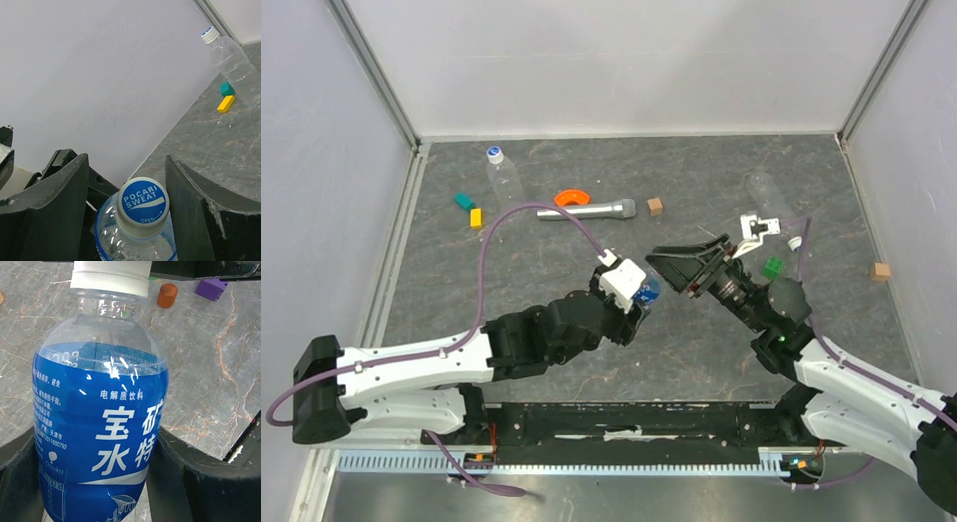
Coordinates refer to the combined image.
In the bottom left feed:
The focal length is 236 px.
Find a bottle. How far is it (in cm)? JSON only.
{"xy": [98, 386], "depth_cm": 7.6}
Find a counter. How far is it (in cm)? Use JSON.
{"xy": [221, 342], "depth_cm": 38.5}
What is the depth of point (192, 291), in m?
0.421
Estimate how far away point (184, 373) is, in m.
0.368
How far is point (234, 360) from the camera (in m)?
0.374
